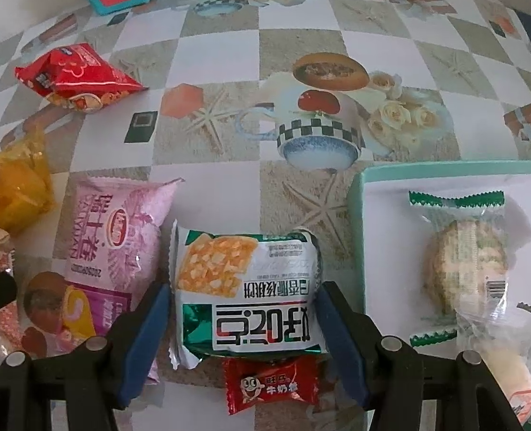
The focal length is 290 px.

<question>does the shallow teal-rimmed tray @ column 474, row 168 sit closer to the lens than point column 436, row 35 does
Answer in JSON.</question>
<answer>{"answer": true}</answer>
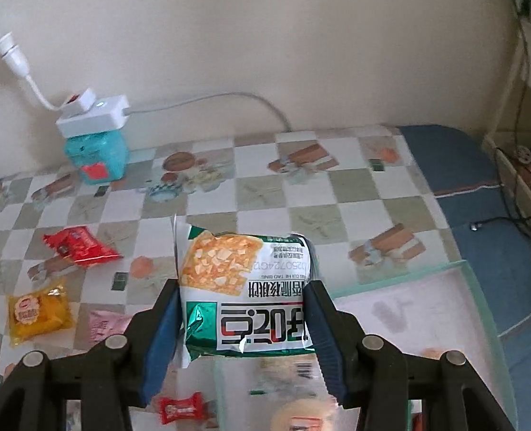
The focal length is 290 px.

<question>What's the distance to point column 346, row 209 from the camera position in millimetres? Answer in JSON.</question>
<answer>{"answer_mm": 371}</answer>
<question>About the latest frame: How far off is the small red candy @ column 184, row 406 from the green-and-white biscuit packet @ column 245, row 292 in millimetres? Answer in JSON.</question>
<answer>{"answer_mm": 192}</answer>
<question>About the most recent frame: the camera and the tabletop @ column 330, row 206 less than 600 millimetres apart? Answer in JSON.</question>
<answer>{"answer": true}</answer>
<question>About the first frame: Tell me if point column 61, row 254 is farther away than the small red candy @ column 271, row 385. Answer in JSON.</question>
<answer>{"answer": true}</answer>
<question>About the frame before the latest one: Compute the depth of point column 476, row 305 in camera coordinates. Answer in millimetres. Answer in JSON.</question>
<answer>{"answer_mm": 109}</answer>
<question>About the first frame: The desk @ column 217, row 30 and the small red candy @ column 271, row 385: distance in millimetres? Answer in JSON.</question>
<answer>{"answer_mm": 245}</answer>
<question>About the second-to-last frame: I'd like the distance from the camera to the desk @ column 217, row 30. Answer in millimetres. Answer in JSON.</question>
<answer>{"answer_mm": 202}</answer>
